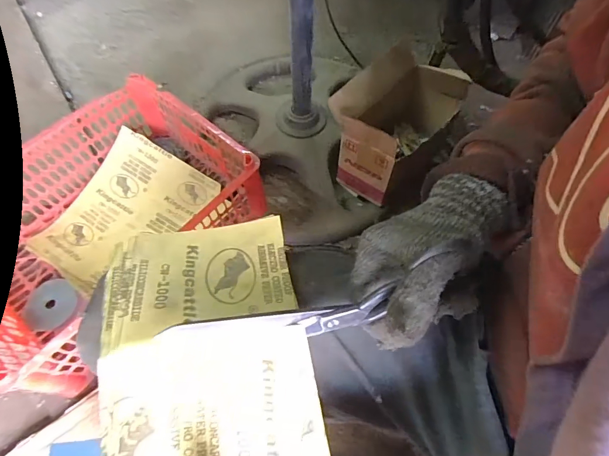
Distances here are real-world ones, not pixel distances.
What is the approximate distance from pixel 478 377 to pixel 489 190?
0.152 metres

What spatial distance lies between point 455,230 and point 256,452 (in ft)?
0.687

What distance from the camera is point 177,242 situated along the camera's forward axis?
1.129ft

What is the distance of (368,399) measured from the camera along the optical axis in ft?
1.123

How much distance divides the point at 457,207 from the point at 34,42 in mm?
1012

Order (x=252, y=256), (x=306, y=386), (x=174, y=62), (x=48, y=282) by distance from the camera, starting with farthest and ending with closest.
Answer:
(x=174, y=62) → (x=48, y=282) → (x=252, y=256) → (x=306, y=386)

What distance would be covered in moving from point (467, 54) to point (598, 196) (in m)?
0.387

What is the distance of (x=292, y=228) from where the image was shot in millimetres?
688

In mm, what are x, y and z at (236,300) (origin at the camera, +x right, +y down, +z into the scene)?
(-56, 60, 306)

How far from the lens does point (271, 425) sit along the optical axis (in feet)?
0.862

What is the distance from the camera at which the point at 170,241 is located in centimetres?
34.3

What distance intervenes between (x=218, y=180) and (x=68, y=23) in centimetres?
60.8

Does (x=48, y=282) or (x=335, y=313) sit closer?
(x=335, y=313)

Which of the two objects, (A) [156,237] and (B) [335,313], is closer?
(B) [335,313]

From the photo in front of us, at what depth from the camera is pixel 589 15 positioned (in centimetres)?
26.9

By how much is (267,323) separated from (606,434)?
22.7cm

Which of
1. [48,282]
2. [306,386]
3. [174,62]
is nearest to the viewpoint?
[306,386]

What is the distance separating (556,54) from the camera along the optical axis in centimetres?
30.7

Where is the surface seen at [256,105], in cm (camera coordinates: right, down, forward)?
(-9.9, -25.5, 76.9)

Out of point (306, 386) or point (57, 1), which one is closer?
point (306, 386)

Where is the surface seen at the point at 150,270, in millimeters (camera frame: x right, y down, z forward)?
(-132, 36, 318)

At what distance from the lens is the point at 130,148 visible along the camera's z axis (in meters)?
0.690

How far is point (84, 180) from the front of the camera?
679 mm
